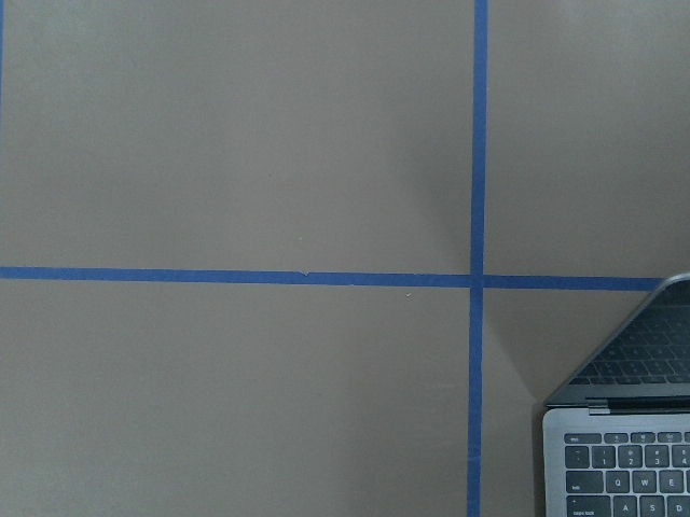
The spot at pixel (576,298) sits 0.385 meters from the camera.
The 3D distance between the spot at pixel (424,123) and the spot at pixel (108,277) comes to 0.286 meters.
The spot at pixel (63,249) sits 0.417 meters from the camera.
